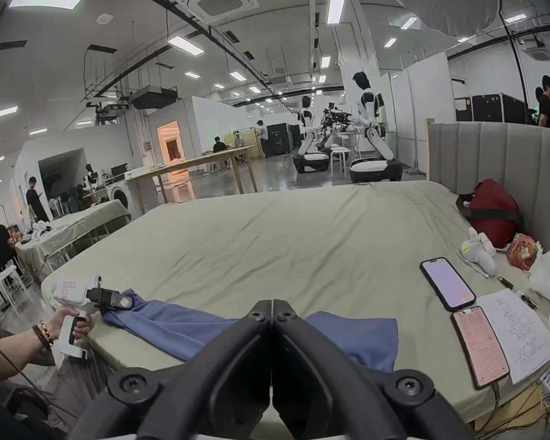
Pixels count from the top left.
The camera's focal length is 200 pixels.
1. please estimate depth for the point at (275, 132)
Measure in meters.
Roughly 7.6 m.
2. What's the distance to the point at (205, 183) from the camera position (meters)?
Roughly 5.4 m.
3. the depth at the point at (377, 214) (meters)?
Roughly 0.7 m.
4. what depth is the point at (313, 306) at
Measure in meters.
Roughly 0.4 m.
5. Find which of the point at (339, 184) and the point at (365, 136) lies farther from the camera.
The point at (339, 184).
